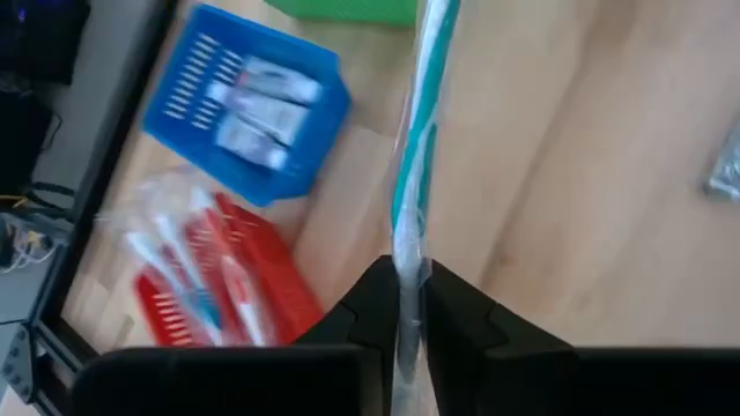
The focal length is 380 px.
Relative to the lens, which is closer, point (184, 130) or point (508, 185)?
point (508, 185)

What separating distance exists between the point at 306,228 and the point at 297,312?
0.076 meters

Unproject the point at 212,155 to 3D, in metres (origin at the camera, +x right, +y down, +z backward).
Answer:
(-0.130, -0.046, -0.302)

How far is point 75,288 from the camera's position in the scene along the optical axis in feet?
1.315

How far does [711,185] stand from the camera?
20.6cm

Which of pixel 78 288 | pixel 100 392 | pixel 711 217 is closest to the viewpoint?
pixel 100 392

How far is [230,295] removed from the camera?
0.263m

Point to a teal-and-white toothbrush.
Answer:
(417, 138)

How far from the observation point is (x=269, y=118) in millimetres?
304

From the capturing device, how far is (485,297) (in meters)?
0.077

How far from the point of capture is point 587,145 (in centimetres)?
23.2

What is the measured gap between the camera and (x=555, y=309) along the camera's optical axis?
0.229m

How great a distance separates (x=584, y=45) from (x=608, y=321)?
0.568ft

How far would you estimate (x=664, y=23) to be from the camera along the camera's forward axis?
0.224 meters

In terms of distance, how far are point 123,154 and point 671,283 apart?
485 millimetres

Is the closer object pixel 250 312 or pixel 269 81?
pixel 250 312

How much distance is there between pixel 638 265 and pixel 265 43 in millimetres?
292

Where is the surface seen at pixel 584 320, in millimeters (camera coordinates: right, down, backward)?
(126, 65, -222)
